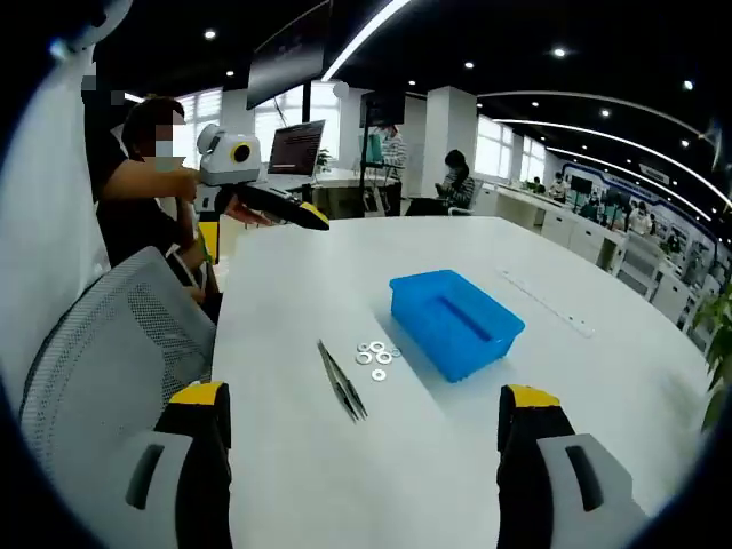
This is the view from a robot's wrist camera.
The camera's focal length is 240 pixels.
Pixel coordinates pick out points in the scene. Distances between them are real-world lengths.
| Euclidean point (468, 343)–point (345, 110) | 472 cm. |
| camera-nearest of point (517, 208) and point (492, 442) | Point (492, 442). |
| point (468, 343) depth from viewpoint | 30 cm. |
| point (296, 161) depth estimate | 84 cm. |
| point (411, 277) depth value | 35 cm. |
| 3D dist point (307, 177) to point (517, 208) | 317 cm. |
| nearer item, point (345, 110) vs point (307, 177) | Point (307, 177). |
| Euclidean distance point (411, 277) to point (296, 161) | 75 cm. |
